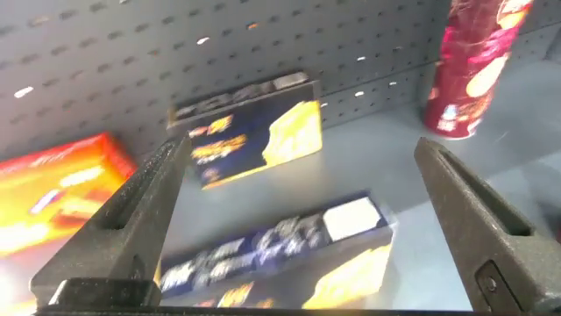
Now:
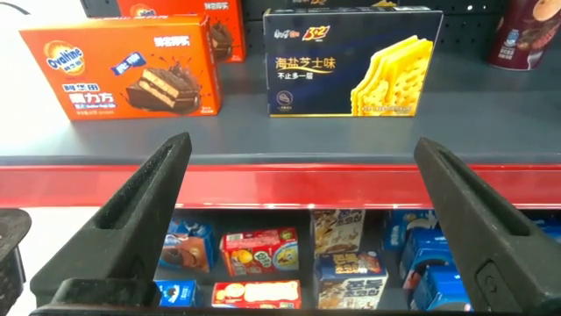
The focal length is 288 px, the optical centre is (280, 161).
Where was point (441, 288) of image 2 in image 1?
out of view
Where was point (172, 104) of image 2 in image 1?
out of view
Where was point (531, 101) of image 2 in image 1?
hidden
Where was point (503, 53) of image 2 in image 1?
[442, 125]
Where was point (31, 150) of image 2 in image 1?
out of view
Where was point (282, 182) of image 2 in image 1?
out of view
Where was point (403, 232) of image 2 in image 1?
hidden
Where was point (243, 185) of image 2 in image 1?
out of view
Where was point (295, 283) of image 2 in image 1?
out of view
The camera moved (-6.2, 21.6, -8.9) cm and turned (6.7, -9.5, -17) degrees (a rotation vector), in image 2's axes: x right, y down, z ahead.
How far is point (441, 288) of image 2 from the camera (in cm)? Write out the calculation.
Same point in image 1: out of view, so can't triangulate
Depth: about 45.3 cm
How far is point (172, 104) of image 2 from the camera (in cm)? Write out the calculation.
Same point in image 1: out of view, so can't triangulate
Depth: about 30.9 cm
